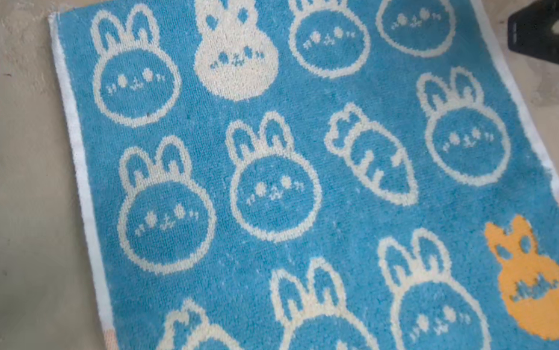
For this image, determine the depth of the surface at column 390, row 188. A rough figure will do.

~243 millimetres

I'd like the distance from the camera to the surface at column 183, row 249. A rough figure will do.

~204 millimetres

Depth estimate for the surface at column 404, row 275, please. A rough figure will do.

~232 millimetres

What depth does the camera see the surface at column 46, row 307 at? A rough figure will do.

~185 millimetres

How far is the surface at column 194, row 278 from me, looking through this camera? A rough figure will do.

~203 millimetres

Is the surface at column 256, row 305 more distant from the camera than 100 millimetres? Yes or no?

yes

